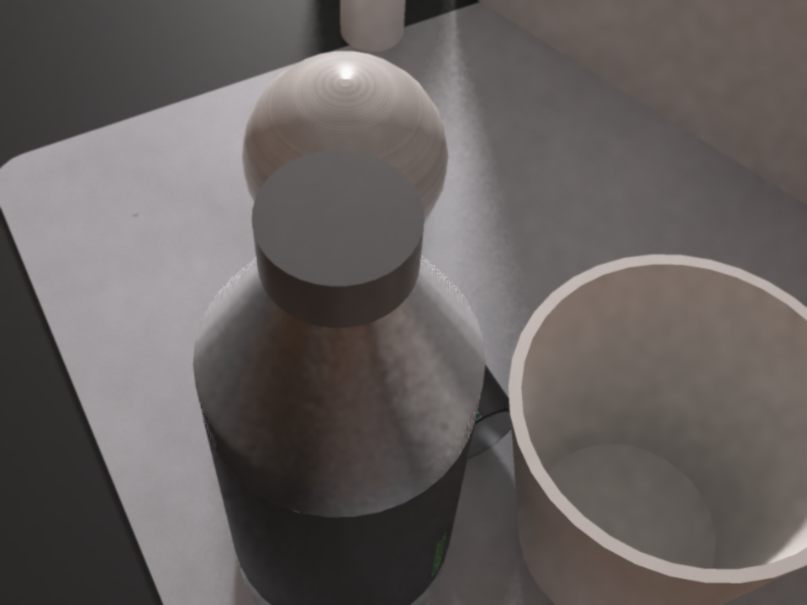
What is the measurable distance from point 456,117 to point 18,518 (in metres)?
0.210

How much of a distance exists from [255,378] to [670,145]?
249 mm

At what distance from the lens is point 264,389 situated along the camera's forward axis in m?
0.203

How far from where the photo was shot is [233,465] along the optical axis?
0.723 ft

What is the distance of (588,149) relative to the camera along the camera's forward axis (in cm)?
40.2

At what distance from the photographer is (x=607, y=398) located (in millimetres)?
312

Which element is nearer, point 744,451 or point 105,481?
point 744,451

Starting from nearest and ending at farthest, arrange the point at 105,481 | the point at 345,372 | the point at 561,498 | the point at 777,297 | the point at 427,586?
the point at 345,372
the point at 561,498
the point at 777,297
the point at 427,586
the point at 105,481

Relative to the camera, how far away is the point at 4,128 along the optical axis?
0.398 meters

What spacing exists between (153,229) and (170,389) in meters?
0.064

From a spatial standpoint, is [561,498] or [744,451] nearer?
[561,498]

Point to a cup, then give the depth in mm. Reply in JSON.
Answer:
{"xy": [661, 434], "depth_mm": 322}

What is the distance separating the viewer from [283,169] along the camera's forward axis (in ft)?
0.631

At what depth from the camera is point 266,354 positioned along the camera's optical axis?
7.91 inches

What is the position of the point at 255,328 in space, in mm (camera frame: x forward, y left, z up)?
(202, 28, -5)

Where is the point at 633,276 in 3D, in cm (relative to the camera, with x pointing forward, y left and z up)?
(27.5, -5.9, 0.7)

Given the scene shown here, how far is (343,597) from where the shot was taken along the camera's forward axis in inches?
10.35

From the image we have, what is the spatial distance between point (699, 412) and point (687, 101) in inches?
5.61
